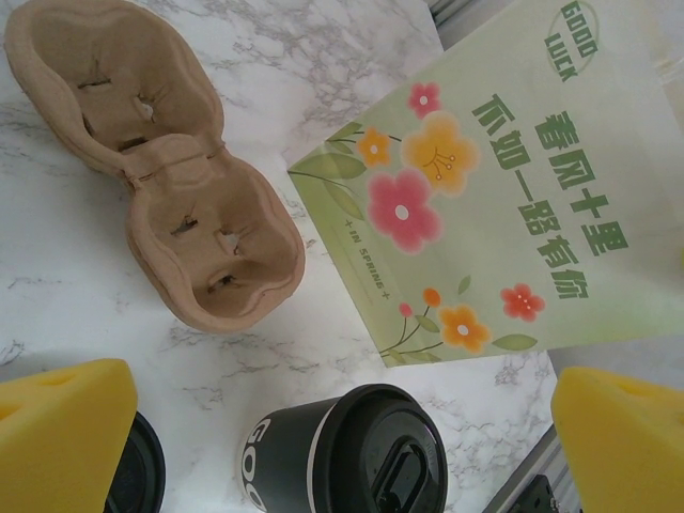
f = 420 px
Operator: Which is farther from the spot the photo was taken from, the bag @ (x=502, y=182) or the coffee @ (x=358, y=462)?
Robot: bag
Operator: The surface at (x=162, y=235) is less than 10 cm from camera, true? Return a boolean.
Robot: false
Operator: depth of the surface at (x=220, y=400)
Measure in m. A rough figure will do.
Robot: 0.28
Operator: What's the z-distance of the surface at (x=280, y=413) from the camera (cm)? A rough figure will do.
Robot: 27
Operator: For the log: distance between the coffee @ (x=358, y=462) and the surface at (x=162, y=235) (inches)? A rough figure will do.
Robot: 7
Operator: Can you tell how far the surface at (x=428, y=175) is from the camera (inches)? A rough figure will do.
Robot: 11
